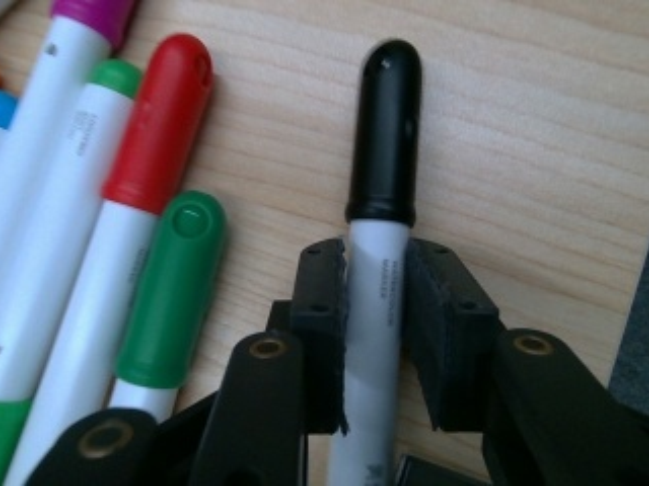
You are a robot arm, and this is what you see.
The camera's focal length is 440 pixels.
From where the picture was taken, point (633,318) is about 70.8cm away.
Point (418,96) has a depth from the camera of 9.4cm.
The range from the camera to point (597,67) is 11.7cm.
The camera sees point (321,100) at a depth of 12.2cm.
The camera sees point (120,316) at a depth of 11.0cm.
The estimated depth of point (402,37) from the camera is 12.2cm.
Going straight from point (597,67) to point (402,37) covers 5.3cm.
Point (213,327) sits 11.8cm from the camera.
